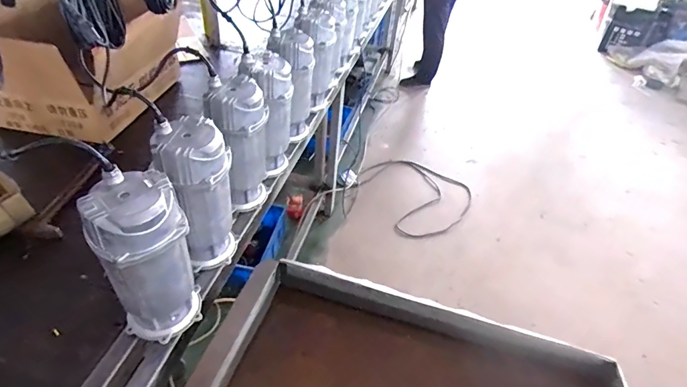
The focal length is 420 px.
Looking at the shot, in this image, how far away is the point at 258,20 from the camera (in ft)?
5.357

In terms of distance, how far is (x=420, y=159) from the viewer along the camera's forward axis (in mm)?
2707

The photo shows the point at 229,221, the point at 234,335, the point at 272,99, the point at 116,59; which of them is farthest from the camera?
the point at 116,59

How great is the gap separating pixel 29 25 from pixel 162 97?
0.481 meters

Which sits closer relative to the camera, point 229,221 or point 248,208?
point 229,221

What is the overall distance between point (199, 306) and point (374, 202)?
1.569m

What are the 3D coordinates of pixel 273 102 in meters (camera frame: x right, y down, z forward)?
(-0.159, -0.206, 0.948)

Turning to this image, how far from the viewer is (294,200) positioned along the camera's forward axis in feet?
7.252

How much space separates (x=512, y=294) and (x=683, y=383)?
0.723 metres

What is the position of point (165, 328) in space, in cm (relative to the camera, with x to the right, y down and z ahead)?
(-31.9, 24.1, 74.6)

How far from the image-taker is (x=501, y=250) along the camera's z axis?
7.094 feet

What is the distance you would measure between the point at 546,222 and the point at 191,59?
2.095 metres

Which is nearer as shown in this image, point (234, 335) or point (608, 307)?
point (234, 335)

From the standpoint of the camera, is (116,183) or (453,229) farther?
(453,229)

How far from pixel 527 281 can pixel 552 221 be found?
662 millimetres

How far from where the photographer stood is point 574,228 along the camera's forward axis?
2.462 m

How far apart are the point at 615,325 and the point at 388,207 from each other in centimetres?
118.2

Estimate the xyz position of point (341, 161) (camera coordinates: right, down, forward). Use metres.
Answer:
(-0.010, -0.188, 2.417)

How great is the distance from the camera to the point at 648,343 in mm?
1849

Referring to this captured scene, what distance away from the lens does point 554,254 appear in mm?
2232

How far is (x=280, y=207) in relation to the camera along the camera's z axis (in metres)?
2.079

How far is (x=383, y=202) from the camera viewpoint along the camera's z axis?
2.290 meters

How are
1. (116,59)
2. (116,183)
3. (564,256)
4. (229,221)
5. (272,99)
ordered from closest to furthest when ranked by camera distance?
(116,183) < (229,221) < (272,99) < (116,59) < (564,256)
